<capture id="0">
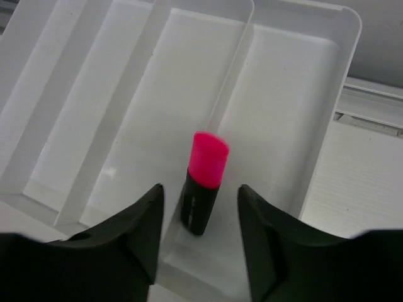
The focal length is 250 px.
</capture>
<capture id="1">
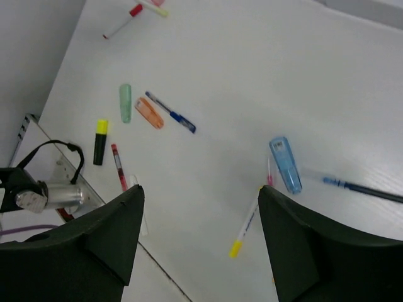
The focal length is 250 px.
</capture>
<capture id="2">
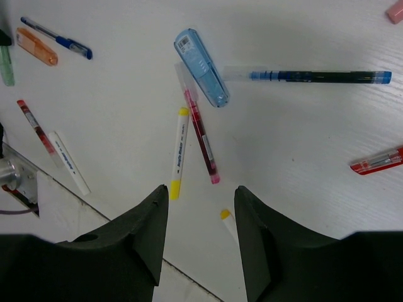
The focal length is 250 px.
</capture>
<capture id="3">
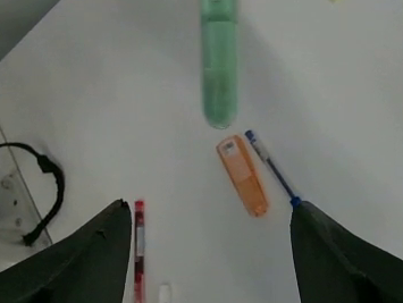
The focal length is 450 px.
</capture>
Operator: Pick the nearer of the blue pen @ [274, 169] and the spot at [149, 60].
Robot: The blue pen @ [274, 169].
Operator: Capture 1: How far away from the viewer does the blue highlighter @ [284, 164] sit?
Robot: 35.6 cm.
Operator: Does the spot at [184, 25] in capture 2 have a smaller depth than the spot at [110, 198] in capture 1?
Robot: Yes.
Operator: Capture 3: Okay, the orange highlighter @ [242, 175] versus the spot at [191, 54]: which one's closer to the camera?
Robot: The orange highlighter @ [242, 175].
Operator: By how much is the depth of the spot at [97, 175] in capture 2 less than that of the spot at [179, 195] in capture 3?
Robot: 7.2 cm.
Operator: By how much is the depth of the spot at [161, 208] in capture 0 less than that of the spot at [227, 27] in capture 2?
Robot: 10.2 cm.
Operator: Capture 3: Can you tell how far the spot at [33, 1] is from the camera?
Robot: 70.4 cm.
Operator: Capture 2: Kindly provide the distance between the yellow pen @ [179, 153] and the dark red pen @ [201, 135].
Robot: 4.2 cm.
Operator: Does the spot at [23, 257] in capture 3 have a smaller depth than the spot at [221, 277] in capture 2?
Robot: No.
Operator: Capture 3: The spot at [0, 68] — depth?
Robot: 64.7 cm.
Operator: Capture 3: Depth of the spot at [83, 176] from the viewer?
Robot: 53.4 cm.
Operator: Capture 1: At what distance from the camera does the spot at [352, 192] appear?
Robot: 32.2 cm.
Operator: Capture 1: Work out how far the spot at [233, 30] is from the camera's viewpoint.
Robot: 42.5 cm.
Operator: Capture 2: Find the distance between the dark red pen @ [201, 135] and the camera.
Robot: 28.0 cm.
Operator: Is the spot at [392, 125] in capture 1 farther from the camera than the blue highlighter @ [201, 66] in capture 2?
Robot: Yes.
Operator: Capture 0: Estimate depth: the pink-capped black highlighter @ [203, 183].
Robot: 18.1 cm.
